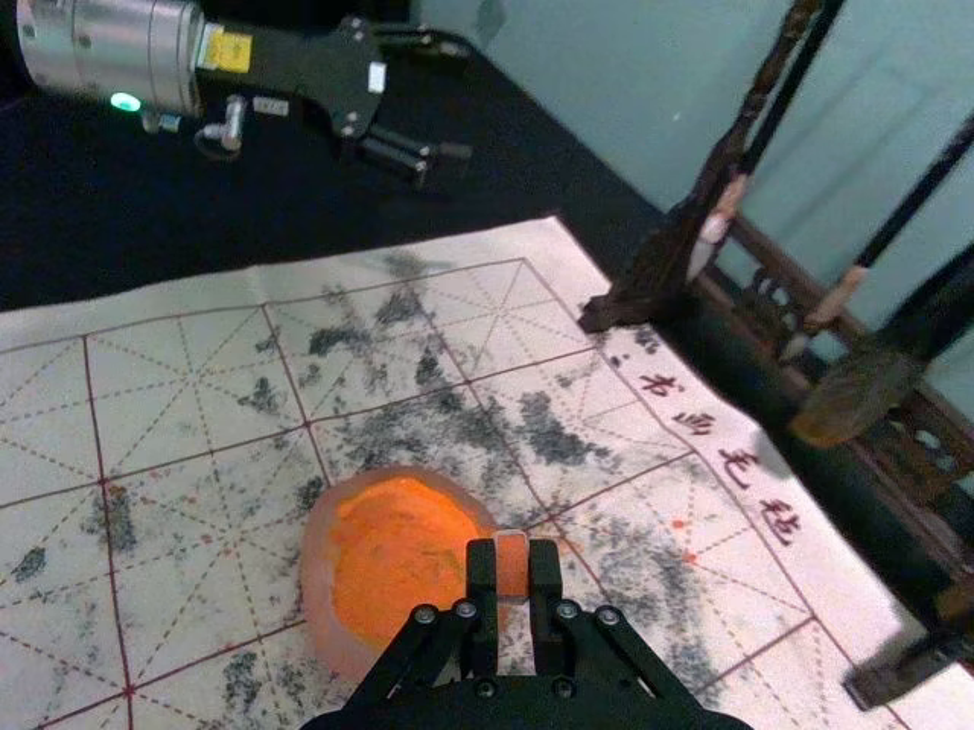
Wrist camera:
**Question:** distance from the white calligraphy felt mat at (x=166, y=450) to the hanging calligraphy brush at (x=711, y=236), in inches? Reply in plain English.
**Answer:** Best guess: 12.5 inches.

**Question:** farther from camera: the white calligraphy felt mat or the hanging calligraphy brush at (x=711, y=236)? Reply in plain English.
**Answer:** The more distant is the hanging calligraphy brush.

